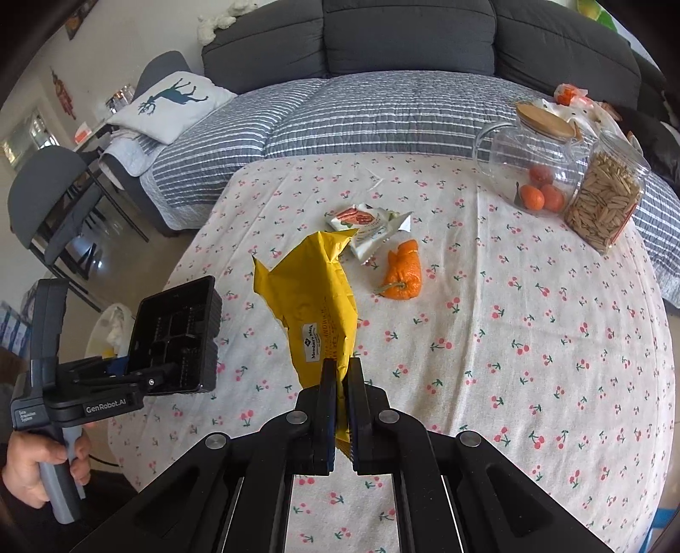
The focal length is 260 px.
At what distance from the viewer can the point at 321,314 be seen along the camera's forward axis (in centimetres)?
13.4

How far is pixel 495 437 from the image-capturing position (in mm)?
162

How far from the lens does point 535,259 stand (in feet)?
0.77

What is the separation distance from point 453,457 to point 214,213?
1.563 feet

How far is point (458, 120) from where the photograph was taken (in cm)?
33.2

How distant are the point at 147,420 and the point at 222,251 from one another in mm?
249

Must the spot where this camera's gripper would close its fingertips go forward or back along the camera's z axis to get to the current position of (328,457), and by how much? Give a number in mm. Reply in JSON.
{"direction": "back", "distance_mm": 67}

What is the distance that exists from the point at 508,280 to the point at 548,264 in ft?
0.22

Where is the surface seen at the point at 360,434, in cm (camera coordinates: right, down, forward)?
(0.5, 3.9, 6.9)

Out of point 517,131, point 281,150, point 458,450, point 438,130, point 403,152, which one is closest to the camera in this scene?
point 458,450

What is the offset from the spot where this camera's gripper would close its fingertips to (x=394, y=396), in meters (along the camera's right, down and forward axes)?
(0.043, 0.044, 0.076)

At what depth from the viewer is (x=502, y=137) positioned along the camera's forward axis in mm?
239

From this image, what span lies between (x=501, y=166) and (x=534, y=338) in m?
0.22

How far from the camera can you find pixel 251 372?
0.788 feet

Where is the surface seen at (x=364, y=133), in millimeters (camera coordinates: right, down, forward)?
(40, -291, 395)

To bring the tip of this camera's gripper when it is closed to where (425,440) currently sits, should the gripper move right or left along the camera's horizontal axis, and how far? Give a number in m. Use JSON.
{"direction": "right", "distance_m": 0.022}

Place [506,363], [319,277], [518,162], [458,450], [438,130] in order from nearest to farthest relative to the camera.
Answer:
[458,450], [319,277], [506,363], [518,162], [438,130]

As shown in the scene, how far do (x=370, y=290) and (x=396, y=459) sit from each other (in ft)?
0.69

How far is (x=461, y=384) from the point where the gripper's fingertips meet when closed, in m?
0.12

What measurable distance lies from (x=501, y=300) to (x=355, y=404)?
0.21 m

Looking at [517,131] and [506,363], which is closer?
[506,363]

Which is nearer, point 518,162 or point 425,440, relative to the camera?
point 425,440

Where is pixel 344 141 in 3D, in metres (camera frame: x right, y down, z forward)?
(0.004, -0.285, 0.414)

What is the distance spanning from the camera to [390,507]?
0.15 metres

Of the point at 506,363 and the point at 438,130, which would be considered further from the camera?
the point at 438,130

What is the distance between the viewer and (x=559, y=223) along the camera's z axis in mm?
253

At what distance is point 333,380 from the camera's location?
0.10 metres
